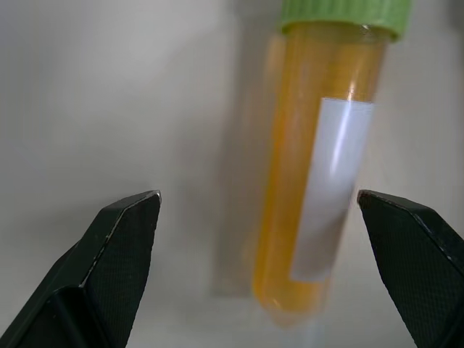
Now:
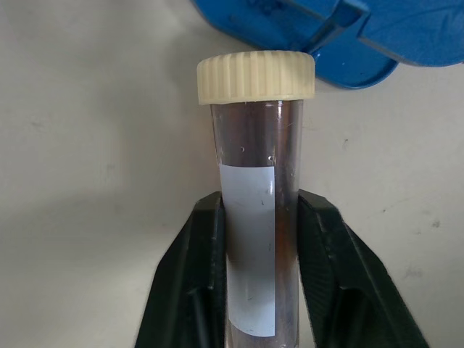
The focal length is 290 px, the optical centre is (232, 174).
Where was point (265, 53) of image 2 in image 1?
out of view
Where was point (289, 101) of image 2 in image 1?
moved
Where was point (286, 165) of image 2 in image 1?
moved
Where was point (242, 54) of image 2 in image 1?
out of view
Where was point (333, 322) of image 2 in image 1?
on the gripper
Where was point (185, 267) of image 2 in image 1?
on the gripper
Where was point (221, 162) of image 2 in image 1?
moved
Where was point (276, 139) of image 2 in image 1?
moved
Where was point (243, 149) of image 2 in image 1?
moved
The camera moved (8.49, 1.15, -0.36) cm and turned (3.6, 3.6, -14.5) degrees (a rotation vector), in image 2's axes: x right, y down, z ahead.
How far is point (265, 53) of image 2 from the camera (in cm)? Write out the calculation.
Match in image 1: out of view, so can't triangulate
Depth by eye ≈ 7.1 cm
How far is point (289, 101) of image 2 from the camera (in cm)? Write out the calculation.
Match in image 1: it moved, so can't triangulate
Depth by eye ≈ 7.7 cm
